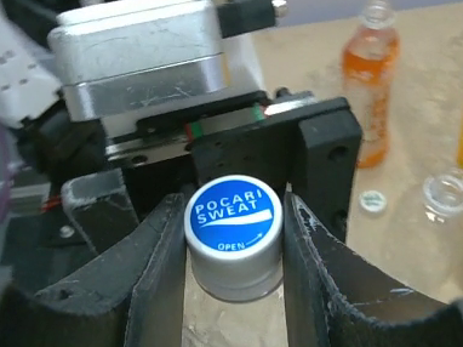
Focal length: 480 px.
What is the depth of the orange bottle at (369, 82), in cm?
49.0
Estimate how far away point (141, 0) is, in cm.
11.9
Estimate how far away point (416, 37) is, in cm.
73.2
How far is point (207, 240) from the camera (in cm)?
10.2
